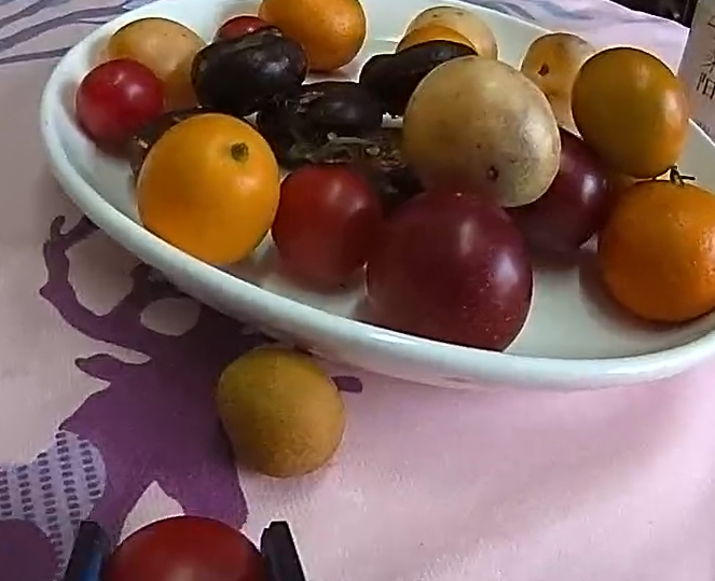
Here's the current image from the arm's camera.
Length of the straight line joining the point at (x=450, y=177) and the point at (x=234, y=340) in mm?
Answer:
68 millimetres
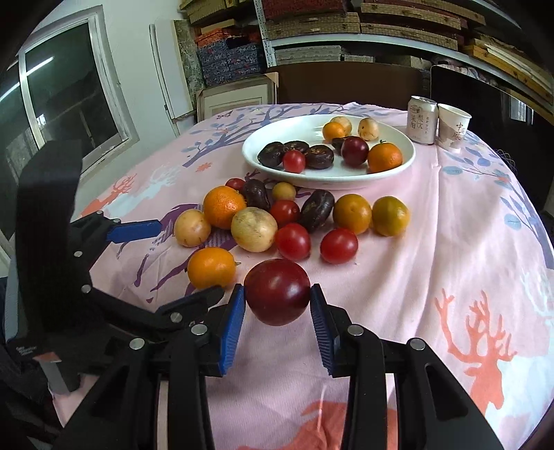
Length of the straight line joining the point at (x=414, y=178) and the point at (x=196, y=159) in mm?
Answer:
388 millimetres
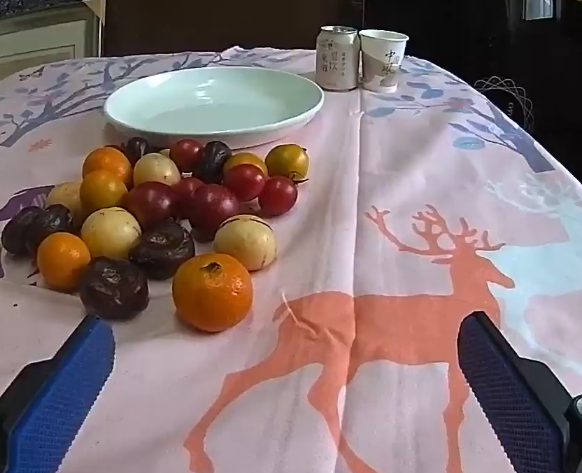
Length of the straight line joining the point at (x=318, y=0) and the point at (x=285, y=297) in mm?
Answer:
1251 millimetres
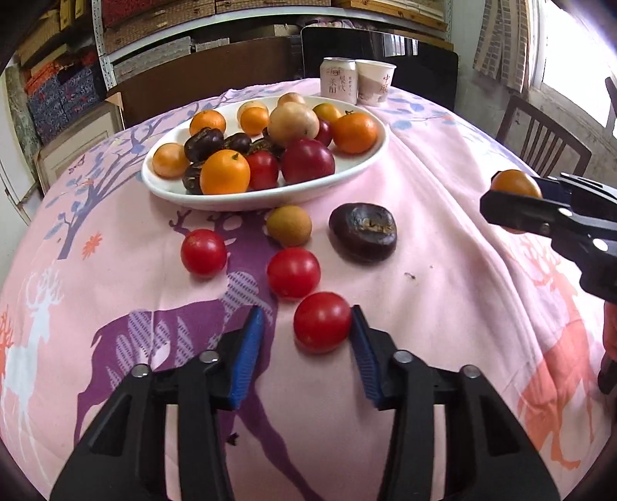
Length of the straight line joining the point at (x=235, y=352) and the point at (x=457, y=102) in mm?
Answer:
1759 millimetres
